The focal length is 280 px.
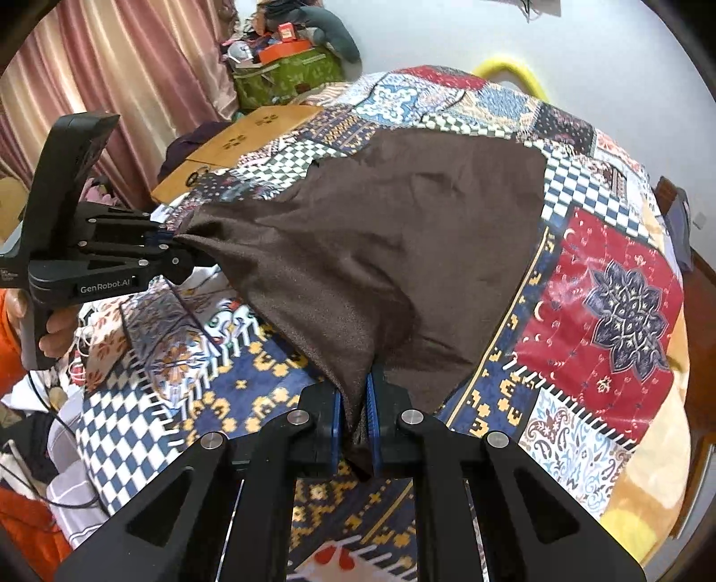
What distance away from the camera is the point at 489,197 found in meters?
0.197

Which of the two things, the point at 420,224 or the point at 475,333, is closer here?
the point at 475,333

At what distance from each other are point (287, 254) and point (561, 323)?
20.5 cm

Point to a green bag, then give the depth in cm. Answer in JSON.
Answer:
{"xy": [286, 75], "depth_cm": 110.3}

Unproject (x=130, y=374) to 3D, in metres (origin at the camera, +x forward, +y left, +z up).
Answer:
(0.178, 0.189, -0.067)

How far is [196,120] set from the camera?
4.112ft

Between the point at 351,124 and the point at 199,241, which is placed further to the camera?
the point at 351,124

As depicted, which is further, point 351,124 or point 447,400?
point 351,124

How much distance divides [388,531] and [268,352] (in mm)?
129

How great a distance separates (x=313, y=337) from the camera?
123 mm

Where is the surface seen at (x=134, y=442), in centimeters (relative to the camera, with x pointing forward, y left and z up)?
(14.2, 16.6, -11.2)

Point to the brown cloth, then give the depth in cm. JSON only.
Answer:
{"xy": [402, 233], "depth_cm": 18.4}

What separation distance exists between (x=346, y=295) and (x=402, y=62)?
164.7 cm

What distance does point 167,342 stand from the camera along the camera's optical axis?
0.186 m

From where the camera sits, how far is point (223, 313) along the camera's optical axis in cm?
19.3

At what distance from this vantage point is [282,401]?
0.148 metres

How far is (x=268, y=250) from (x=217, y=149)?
0.757 meters

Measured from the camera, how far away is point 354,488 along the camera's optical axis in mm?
119

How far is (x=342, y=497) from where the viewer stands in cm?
11.6
